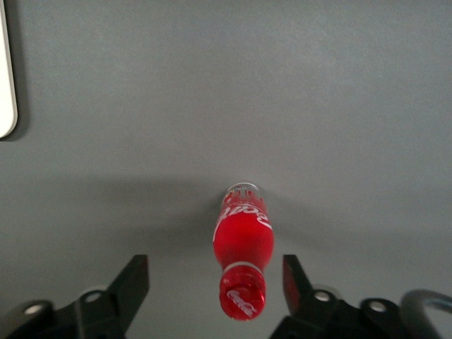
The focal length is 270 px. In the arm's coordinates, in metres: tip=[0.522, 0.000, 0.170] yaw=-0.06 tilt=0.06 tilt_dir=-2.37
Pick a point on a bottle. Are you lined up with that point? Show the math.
Bottle: pixel (244, 232)
Where the gripper would land: (221, 218)
Offset right in the picture ≈ 0.019 m
Offset up in the picture ≈ -0.003 m
Picture right, in the arm's axes = (cos(yaw), sin(yaw)) = (cos(-0.06), sin(-0.06)) = (0.998, -0.060)
Picture up, in the arm's axes = (-sin(yaw), cos(yaw)) = (0.060, 0.998)
Move = offset right * picture right + offset up * picture up = 0.019 * (0.998, -0.060) + (-0.003) * (0.060, 0.998) = (0.019, -0.004) m
Goal = tip + move = (0.522, 0.000) + (0.019, -0.004) = (0.541, -0.004) m
Distance to move = sqrt(0.019^2 + (-0.004)^2) = 0.019 m
Lined up (within 0.02 m)? 0.019 < 0.02, so yes
